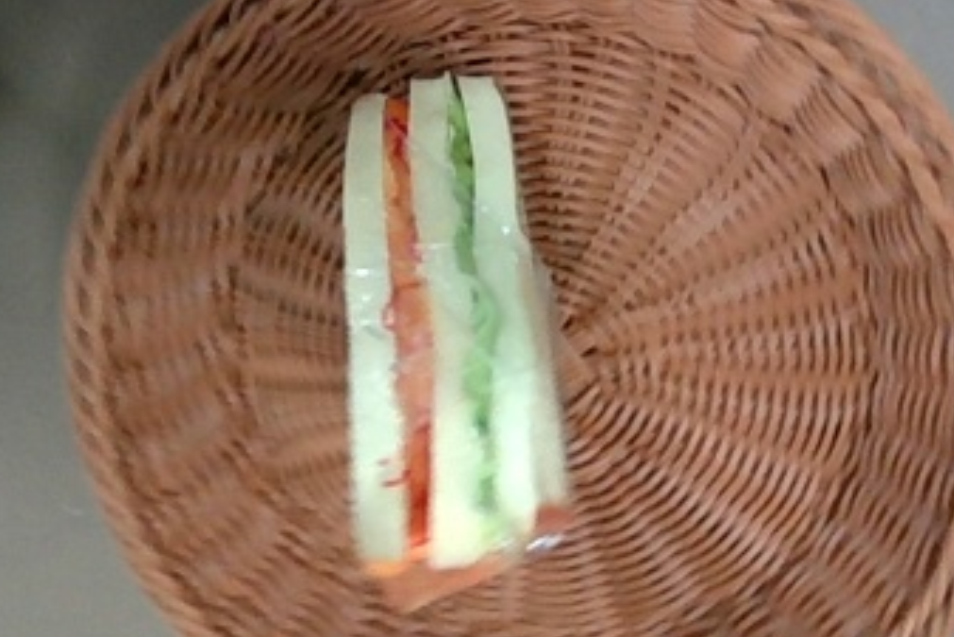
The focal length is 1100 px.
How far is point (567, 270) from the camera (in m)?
0.361
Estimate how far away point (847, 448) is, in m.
0.364
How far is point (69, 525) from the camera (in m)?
0.420
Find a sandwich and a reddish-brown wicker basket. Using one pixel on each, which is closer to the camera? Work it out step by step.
Sandwich: at (460, 474), depth ≈ 30.5 cm
Reddish-brown wicker basket: at (768, 225), depth ≈ 34.9 cm
Comparison: 30.5 < 34.9
Closer to the camera: sandwich
